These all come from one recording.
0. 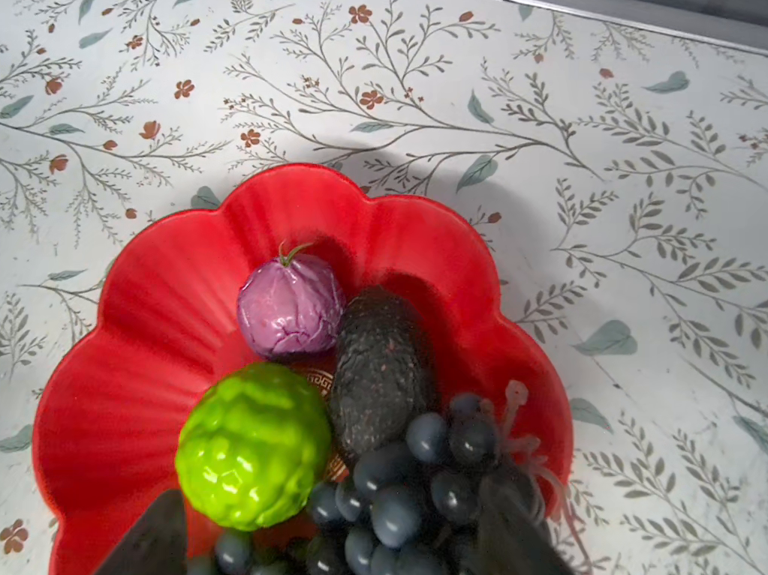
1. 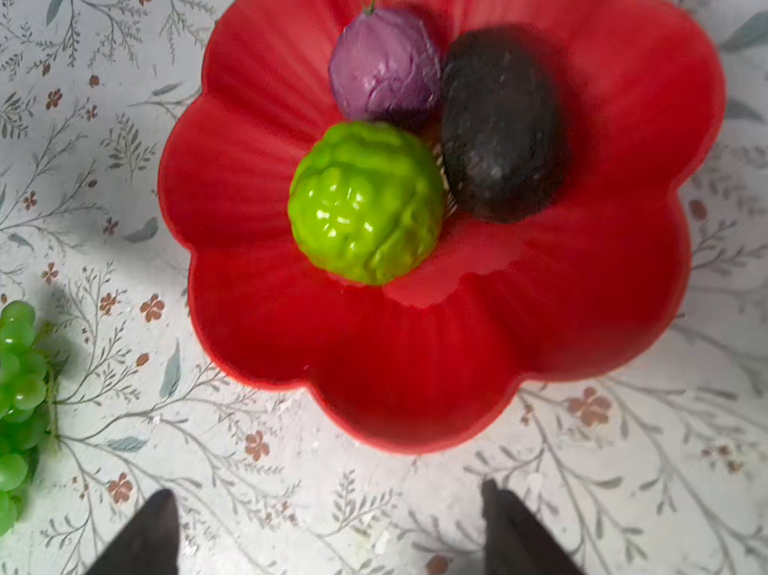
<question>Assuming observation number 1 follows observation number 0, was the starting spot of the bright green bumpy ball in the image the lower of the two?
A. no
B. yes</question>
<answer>B</answer>
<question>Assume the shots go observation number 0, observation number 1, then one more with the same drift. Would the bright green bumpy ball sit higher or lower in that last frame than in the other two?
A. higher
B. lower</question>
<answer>A</answer>
